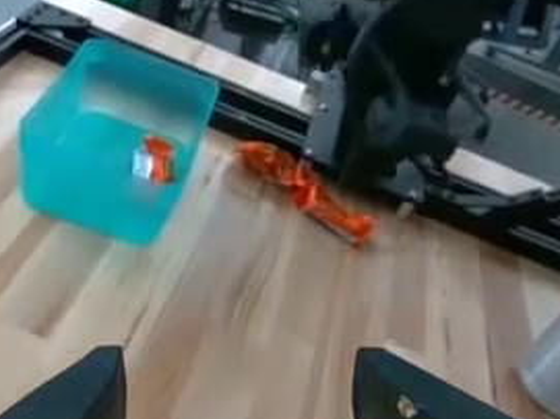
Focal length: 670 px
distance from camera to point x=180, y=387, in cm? 41.8 cm.
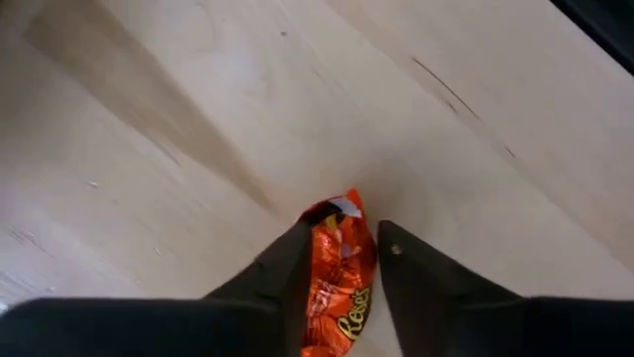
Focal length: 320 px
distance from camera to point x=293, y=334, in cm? 7.0 cm.
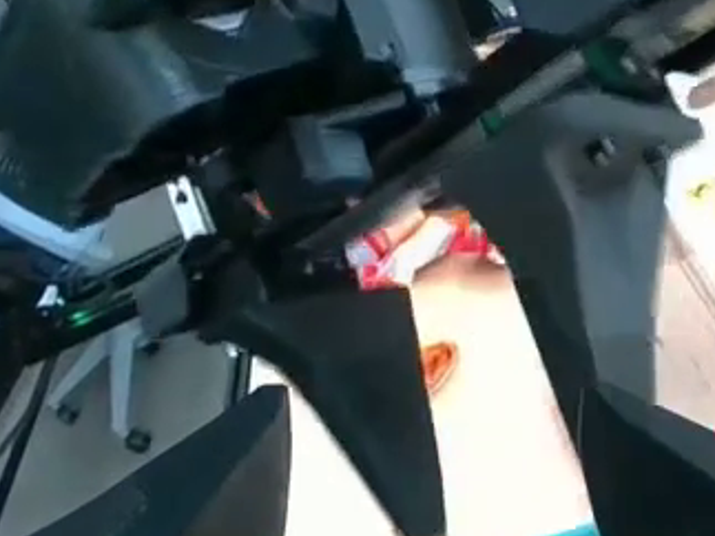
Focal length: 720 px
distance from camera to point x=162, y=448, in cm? 183.5 cm.
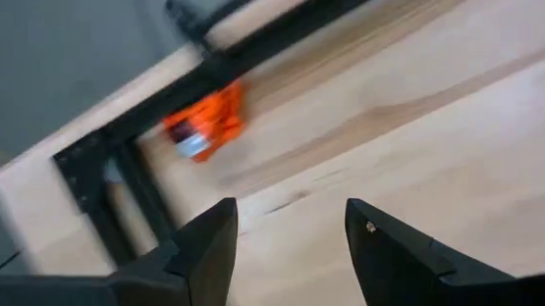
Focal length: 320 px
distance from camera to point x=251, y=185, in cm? 27.0 cm.
